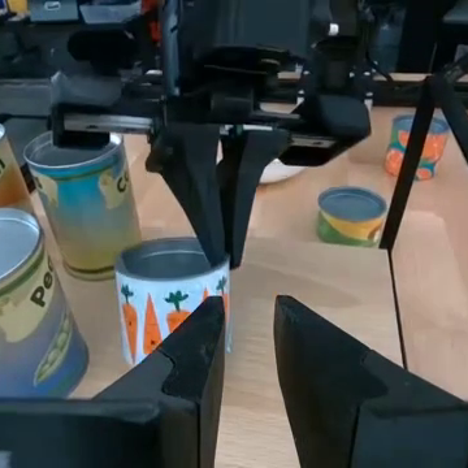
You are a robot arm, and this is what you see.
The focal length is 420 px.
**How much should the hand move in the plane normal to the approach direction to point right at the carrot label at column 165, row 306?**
Left 3.0 centimetres, down 4.3 centimetres.

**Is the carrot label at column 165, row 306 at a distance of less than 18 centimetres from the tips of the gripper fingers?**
Yes.

